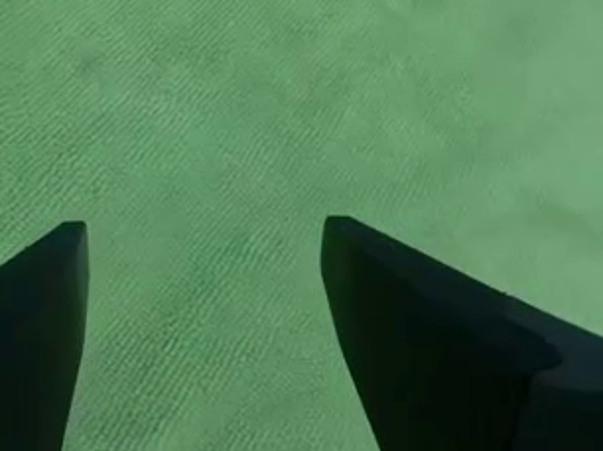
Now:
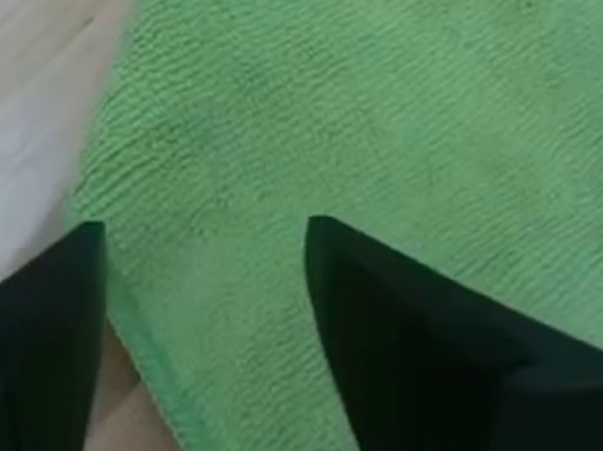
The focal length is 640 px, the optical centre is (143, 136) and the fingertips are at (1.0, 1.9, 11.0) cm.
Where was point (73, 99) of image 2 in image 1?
out of view
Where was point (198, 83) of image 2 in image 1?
out of view
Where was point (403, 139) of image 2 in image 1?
[146, 180]
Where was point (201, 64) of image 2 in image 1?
out of view
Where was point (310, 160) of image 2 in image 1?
[84, 215]
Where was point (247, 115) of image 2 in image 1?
[30, 196]
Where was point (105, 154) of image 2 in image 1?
out of view
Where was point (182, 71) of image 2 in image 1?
out of view
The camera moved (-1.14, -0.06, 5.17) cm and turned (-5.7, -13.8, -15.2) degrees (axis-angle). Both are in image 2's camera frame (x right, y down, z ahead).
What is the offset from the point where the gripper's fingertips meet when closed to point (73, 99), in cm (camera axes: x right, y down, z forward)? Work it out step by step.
Same point in image 1: out of view, so can't triangulate
Depth by eye ≈ 14.6 cm
Right of the camera = (x − centre x) × depth / focal length = (73 − 143) × 14.6 / 640 = -1.6 cm
Down from the camera = (y − centre y) × depth / focal length = (99 − 136) × 14.6 / 640 = -0.8 cm
From the fingertips = (right, down, depth) − fingertips = (-1.6, -0.8, 14.6) − (1.0, 1.9, 11.0) = (-2.6, -2.7, 3.6) cm
Would closing now pinch that exact spot? no
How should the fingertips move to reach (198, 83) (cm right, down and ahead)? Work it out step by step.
Same point in image 1: out of view, so can't triangulate
Depth by eye ≈ 14.3 cm
Right of the camera = (x − centre x) × depth / focal length = (198 − 143) × 14.3 / 640 = 1.2 cm
Down from the camera = (y − centre y) × depth / focal length = (83 − 136) × 14.3 / 640 = -1.2 cm
From the fingertips = (right, down, depth) − fingertips = (1.2, -1.2, 14.3) − (1.0, 1.9, 11.0) = (0.2, -3.1, 3.3) cm
Would closing now pinch that exact spot? no
